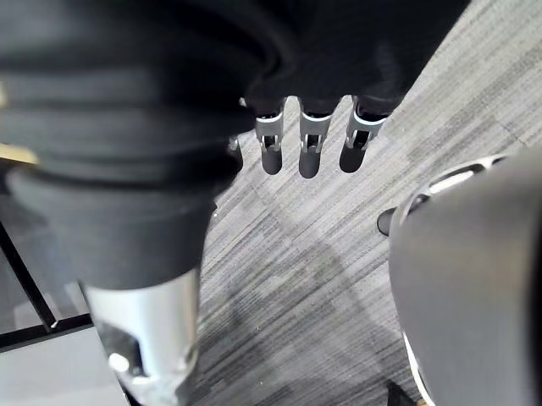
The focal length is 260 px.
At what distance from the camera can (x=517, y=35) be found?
487 mm

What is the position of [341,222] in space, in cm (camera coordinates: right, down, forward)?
(18.8, 2.2, 61.9)

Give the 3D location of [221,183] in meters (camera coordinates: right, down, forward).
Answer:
(-0.010, -0.007, 0.060)

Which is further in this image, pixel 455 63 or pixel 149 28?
pixel 455 63

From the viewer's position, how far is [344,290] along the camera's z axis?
0.61m

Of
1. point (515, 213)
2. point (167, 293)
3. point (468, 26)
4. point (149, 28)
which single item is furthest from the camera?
point (468, 26)

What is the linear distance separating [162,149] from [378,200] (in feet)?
1.99

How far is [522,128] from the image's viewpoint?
48.1 centimetres

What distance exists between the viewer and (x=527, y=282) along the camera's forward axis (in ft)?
0.42

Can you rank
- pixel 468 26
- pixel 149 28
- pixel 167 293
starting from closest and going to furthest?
pixel 149 28 < pixel 167 293 < pixel 468 26

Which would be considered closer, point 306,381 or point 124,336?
point 124,336

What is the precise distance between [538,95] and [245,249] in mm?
709

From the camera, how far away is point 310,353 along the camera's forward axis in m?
0.63

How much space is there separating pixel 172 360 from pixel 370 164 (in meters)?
0.61

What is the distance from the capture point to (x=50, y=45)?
0.125ft

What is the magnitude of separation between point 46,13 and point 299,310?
0.69 meters

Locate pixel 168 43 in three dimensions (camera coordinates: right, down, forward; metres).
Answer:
(-0.016, -0.028, 0.042)

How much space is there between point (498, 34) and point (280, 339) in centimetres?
83.2

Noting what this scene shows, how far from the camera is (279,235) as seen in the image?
2.233ft

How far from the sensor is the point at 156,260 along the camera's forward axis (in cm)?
6.1

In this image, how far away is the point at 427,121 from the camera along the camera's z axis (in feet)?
1.80

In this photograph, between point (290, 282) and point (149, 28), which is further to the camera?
point (290, 282)

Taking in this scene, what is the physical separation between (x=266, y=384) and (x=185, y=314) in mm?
740
